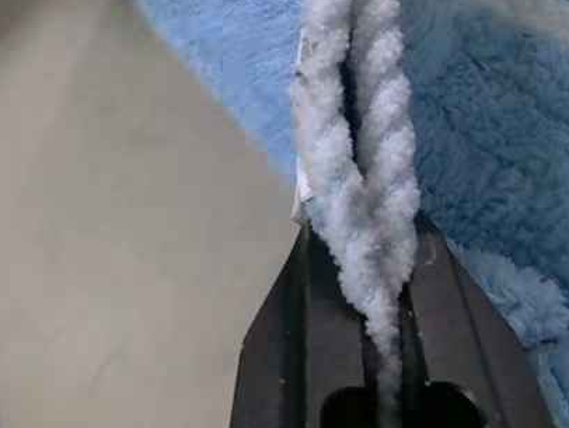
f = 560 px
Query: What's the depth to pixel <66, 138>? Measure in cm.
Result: 20.2 cm.
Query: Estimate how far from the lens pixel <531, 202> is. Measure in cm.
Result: 9.0 cm.
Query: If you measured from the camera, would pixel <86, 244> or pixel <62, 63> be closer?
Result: Pixel <86, 244>.
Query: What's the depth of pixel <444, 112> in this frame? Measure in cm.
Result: 9.5 cm.
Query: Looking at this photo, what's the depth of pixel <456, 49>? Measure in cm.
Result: 9.8 cm.
